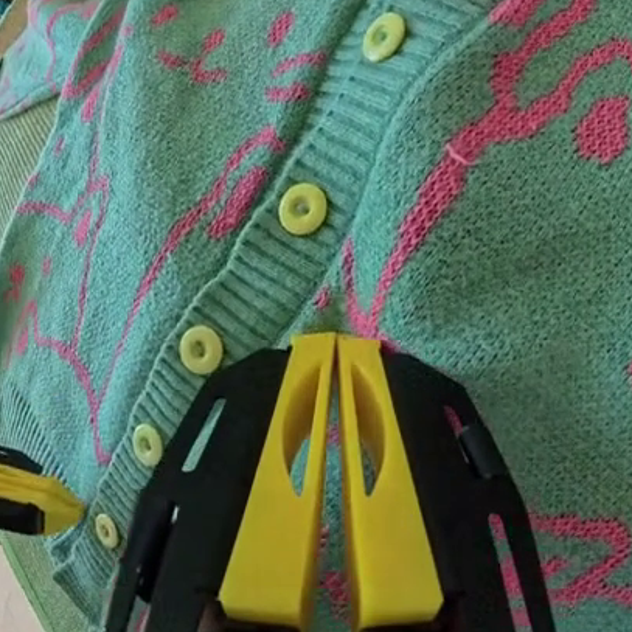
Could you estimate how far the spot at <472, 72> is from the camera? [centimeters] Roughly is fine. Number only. 12
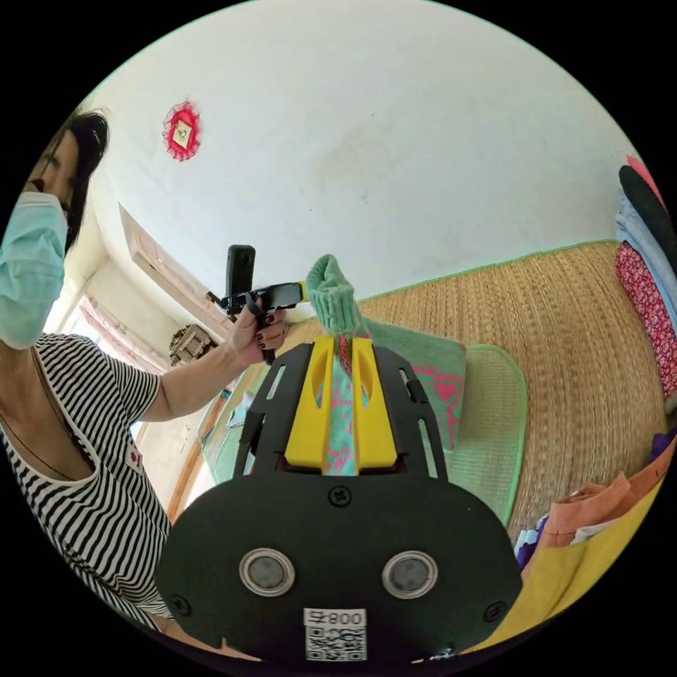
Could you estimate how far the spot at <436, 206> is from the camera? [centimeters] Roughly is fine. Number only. 37
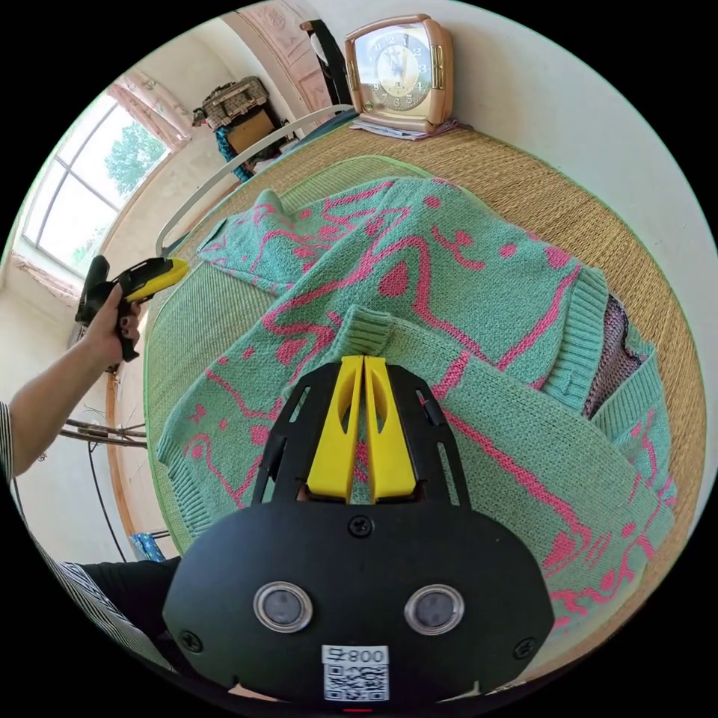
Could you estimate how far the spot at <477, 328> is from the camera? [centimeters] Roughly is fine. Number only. 15
